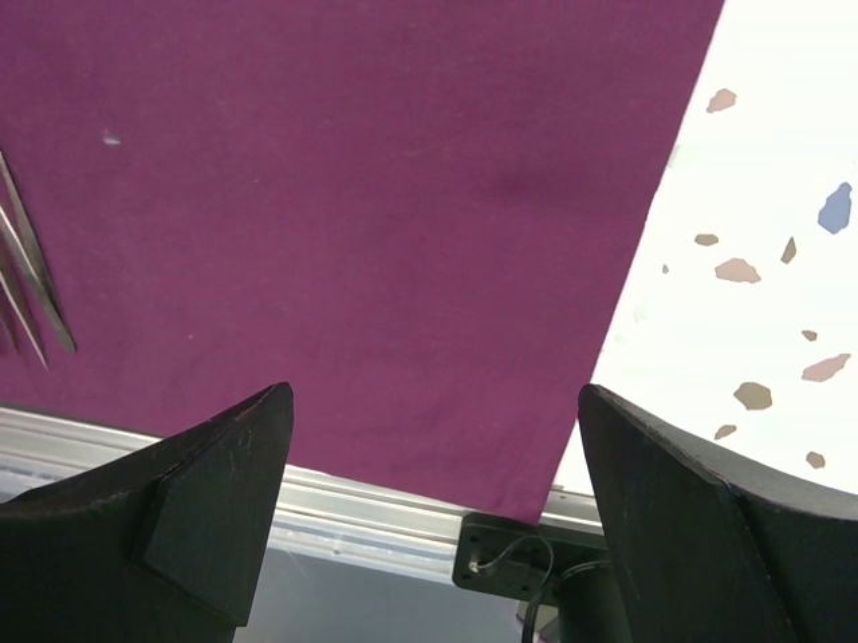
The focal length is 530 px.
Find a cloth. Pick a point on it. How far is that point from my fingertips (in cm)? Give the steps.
Where the fingertips would meet: pixel (434, 393), depth ≈ 14.9 cm
Cloth: pixel (377, 204), depth ≈ 24.6 cm
Ahead = object depth - fingertip depth = 24.6 - 14.9 = 9.7 cm
Right of the fingertips ≈ -2.8 cm
Down from the fingertips ≈ -7.7 cm
Total distance = √(ahead² + right² + down²) = √(9.7² + (-2.8)² + (-7.7)²) = 12.7 cm
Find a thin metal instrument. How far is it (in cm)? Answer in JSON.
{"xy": [22, 240], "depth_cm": 28.6}
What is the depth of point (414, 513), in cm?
35.2
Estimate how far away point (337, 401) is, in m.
0.310
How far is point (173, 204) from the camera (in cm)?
26.2
